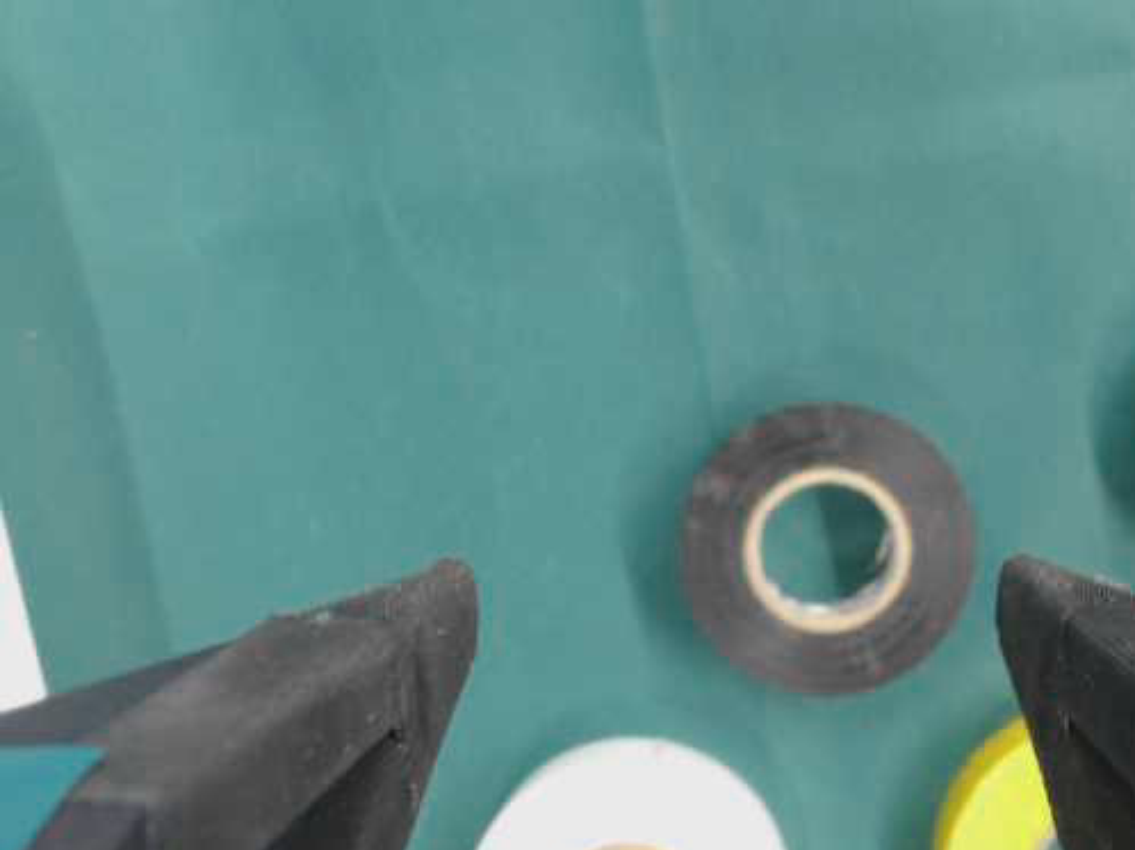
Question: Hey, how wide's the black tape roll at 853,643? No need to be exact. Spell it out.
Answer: Seven centimetres

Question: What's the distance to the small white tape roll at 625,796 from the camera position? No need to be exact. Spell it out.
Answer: Thirty-three centimetres

